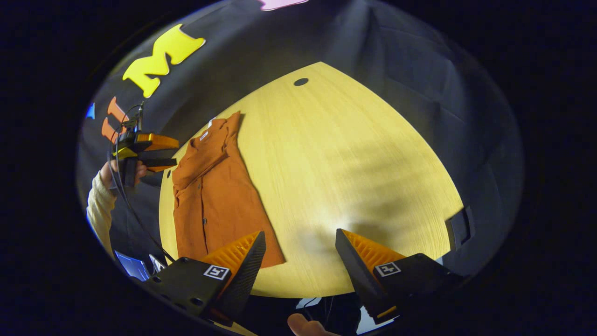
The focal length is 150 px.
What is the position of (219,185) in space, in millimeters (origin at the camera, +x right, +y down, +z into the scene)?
(-222, 45, 372)

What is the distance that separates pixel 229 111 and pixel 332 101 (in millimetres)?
455

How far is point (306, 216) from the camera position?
10.06 inches

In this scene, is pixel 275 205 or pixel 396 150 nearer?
pixel 396 150

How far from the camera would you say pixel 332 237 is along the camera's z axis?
22.1 cm

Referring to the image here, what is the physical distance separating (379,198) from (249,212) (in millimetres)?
257

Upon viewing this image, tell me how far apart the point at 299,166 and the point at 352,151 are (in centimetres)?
11.1

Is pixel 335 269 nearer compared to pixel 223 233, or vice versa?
pixel 335 269

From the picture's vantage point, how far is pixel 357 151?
0.27 m

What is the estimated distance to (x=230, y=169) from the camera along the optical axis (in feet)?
1.25

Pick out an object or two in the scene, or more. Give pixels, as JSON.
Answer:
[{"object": "pale sleeve", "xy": [99, 212]}]

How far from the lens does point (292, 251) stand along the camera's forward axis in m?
0.24

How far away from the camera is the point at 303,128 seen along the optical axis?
0.35m

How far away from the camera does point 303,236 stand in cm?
24.1

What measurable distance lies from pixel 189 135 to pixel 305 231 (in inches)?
30.74

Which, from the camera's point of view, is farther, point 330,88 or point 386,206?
point 330,88

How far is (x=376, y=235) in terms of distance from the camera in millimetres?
194

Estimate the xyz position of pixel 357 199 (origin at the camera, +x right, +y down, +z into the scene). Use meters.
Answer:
(0.096, 0.053, 0.232)
